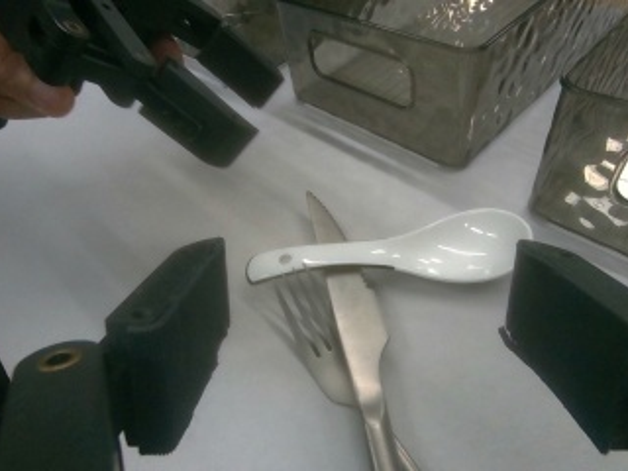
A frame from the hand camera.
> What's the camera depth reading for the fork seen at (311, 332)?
roughly 19.6 centimeters
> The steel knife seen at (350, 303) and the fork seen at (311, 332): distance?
roughly 2.3 centimeters
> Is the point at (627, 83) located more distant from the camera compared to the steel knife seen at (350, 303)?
yes
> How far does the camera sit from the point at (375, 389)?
roughly 16.5 centimeters
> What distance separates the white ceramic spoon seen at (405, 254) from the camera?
roughly 20.4 centimeters
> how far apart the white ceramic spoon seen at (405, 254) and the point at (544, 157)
roughly 8.1 centimeters
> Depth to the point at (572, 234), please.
roughly 21.3 centimeters
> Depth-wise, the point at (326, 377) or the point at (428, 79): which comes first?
the point at (326, 377)
